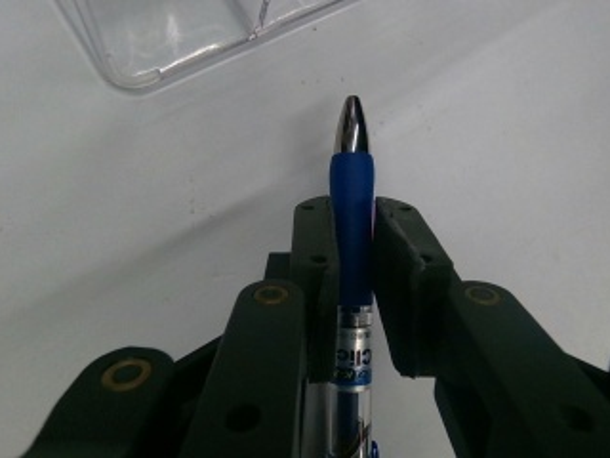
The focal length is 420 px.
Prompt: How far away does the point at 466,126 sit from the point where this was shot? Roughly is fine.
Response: 0.14m

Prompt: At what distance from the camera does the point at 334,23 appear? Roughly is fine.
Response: 0.13m

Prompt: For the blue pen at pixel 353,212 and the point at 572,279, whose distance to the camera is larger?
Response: The point at 572,279

